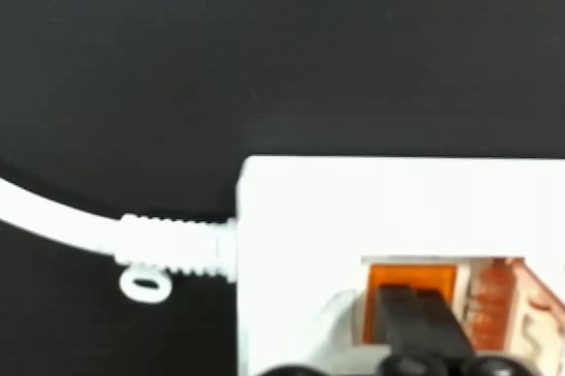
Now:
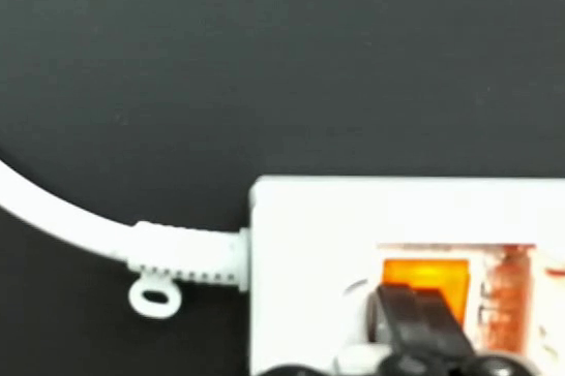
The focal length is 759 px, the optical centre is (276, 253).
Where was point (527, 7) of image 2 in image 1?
[413, 82]
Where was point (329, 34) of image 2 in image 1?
[209, 96]
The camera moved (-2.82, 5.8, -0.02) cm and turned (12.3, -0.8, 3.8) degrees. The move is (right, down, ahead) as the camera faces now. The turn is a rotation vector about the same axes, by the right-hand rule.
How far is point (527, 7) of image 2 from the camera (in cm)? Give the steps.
Match in image 1: (413, 82)
Lens distortion: small
Without the rotation = (413, 82) rotated by (-12.3, 0.8, -3.8) degrees = (414, 239)
Disparity in y = 239 - 7 = 232 px
Pixels from centre = 239 - 253 = -14 px
Depth = (focal length × move down - pixels from centre × move ahead) / disparity = (759 × 5.8 - (-14) × (-0.02)) / 232 = (4402.2 - 0.28) / 232 = 4401.92 / 232 = 19.0 cm
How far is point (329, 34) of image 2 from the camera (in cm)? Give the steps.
Match in image 1: (209, 96)
Lens distortion: small
Without the rotation = (209, 96) rotated by (-12.3, 0.8, -3.8) degrees = (216, 265)
Disparity in y = 265 - 34 = 231 px
Pixels from centre = 265 - 253 = 12 px
Depth = (focal length × move down - pixels from centre × move ahead) / disparity = (759 × 5.8 - 12 × (-0.02)) / 231 = (4402.2 - (-0.24)) / 231 = 4402.44 / 231 = 19.1 cm
